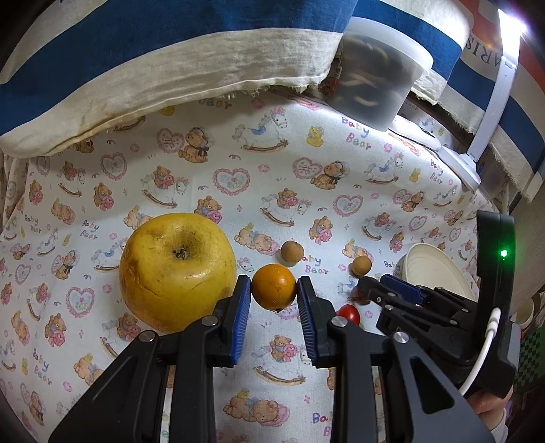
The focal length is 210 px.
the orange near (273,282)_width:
1.1 inches
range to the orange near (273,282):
4.5 inches
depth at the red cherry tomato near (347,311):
6.9 inches
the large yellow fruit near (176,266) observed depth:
4.4 inches
